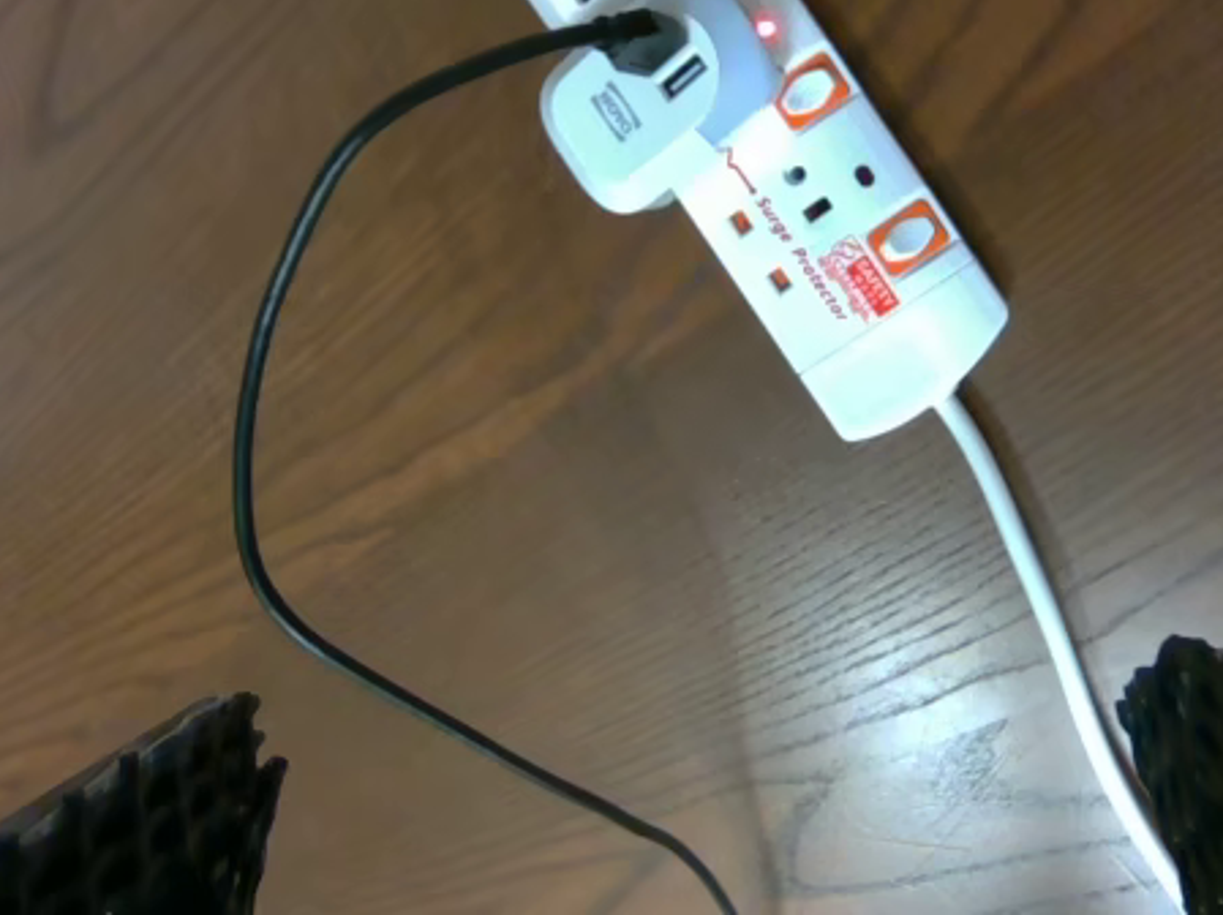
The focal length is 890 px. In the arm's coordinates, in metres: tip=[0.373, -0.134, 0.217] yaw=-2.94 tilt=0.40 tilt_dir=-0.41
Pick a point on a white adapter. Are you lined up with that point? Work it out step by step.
White adapter: at (747, 134)
Spot straight below the gripper: (880, 407)
Gap right in the image ≈ -0.045 m
Gap up in the image ≈ 0.086 m
Image right, in the arm's axes = (cos(yaw), sin(yaw)) = (cos(-2.94), sin(-2.94)) = (-0.980, -0.200)
Image up, in the arm's axes = (-sin(yaw), cos(yaw)) = (0.200, -0.980)
Move = gap right * image right + gap up * image up = -0.045 * (-0.980, -0.200) + 0.086 * (0.200, -0.980) = (0.061, -0.075) m
New position = tip + move = (0.373, -0.134) + (0.061, -0.075) = (0.434, -0.209) m
Length of the move = sqrt(0.061^2 + (-0.075)^2) = 0.097 m
Lined up (within 0.02 m)? 0.097 >= 0.02, so no
